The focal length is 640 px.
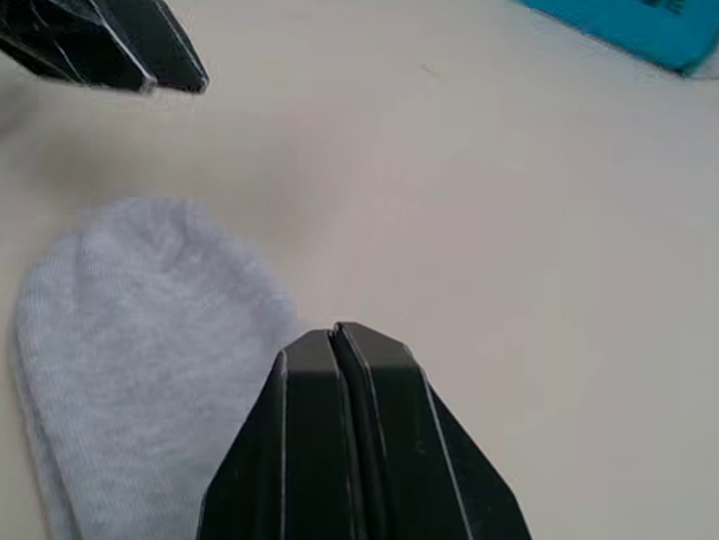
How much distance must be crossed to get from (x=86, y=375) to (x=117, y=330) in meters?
0.02

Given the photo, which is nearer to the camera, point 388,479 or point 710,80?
point 388,479

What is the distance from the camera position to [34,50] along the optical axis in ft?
0.55

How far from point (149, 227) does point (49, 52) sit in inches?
2.44

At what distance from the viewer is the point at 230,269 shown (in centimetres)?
19.0

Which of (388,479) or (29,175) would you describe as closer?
(388,479)

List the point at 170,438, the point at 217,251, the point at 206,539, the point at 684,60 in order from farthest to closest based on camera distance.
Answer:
the point at 684,60
the point at 217,251
the point at 170,438
the point at 206,539

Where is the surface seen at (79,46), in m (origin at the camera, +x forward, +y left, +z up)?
(0.155, 0.070, 0.057)

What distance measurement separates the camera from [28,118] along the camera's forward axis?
0.828 ft

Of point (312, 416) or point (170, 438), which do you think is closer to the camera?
point (312, 416)

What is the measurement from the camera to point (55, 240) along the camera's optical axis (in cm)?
19.1

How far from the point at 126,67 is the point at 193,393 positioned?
0.08 m

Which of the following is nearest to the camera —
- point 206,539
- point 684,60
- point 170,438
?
point 206,539

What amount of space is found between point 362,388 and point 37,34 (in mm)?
144

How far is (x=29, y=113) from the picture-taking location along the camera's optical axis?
255 millimetres

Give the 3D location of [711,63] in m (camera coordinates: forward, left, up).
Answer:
(0.561, -0.294, 0.172)

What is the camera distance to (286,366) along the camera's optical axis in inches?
2.96

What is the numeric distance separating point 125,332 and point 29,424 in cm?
3.6

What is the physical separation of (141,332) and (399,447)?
0.12 meters

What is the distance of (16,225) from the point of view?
196 mm

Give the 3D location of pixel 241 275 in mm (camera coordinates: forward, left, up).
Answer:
(188, 35, -2)

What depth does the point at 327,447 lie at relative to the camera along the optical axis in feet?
0.21

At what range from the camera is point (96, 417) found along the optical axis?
0.14 meters
